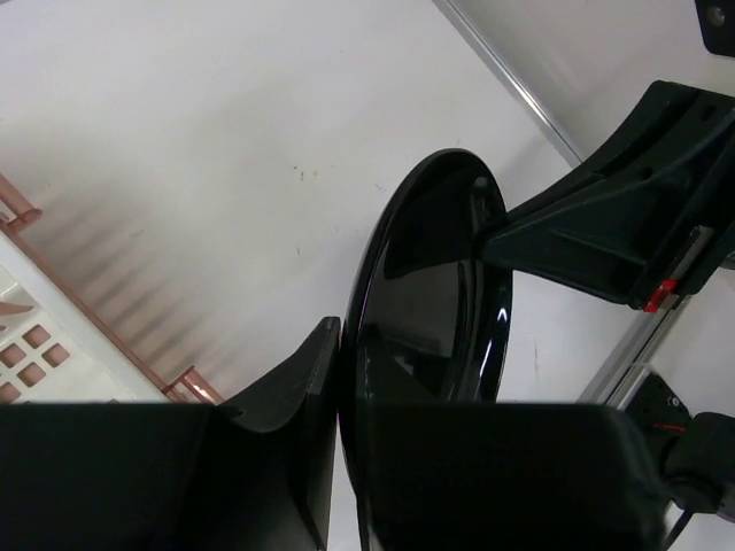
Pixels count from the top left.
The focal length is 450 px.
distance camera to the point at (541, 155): 572mm
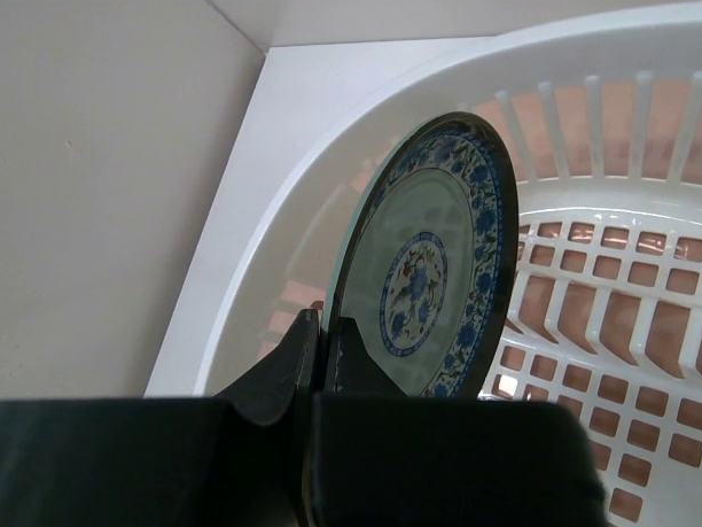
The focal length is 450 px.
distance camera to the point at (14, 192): 410mm
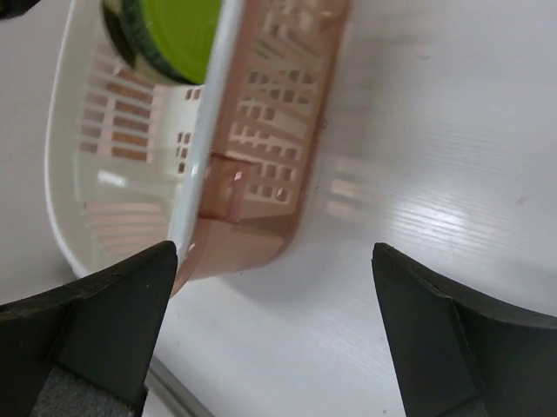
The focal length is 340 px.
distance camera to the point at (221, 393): 421mm
